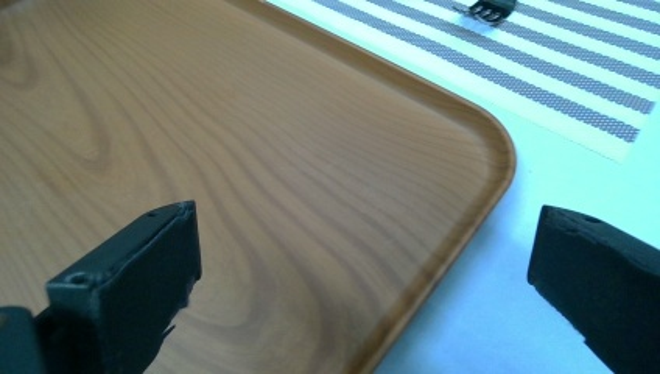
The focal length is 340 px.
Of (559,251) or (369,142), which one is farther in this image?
(369,142)

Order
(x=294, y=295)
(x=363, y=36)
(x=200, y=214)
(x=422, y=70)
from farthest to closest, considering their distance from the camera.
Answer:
1. (x=363, y=36)
2. (x=422, y=70)
3. (x=200, y=214)
4. (x=294, y=295)

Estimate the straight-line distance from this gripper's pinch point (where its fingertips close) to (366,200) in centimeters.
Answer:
4.3

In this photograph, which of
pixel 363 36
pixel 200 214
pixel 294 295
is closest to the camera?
pixel 294 295

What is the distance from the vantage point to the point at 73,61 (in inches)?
8.93

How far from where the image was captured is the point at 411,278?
135 mm

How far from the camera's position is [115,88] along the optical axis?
209 mm

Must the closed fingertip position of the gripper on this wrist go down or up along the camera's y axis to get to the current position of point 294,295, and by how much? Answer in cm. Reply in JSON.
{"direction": "down", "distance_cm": 3.5}

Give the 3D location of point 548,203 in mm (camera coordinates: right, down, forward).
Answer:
(99, 7, 152)

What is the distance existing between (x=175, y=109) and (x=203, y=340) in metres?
0.129

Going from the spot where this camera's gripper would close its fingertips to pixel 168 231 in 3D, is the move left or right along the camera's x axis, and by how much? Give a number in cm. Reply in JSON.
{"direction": "left", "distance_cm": 4.4}

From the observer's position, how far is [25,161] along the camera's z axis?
0.186 metres

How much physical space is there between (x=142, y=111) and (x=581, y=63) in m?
0.256

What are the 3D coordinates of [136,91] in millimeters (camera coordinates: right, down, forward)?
(-118, -60, 206)

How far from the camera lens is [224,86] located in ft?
0.659

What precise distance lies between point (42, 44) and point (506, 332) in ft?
1.093

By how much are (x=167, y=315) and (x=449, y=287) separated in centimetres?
10.6

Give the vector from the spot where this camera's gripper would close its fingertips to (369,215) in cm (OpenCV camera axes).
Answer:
(0.9, 0.4, 3.8)

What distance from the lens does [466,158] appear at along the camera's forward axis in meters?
0.161

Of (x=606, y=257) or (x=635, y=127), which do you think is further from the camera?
(x=635, y=127)

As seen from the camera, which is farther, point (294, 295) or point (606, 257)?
point (294, 295)

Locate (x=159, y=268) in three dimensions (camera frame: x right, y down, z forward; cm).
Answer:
(-3.5, 1.7, 7.0)

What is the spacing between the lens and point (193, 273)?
0.274ft

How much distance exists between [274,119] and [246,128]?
1.6 cm

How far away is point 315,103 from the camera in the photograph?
187mm

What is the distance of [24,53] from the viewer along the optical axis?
0.774ft

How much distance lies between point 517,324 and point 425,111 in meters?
0.107
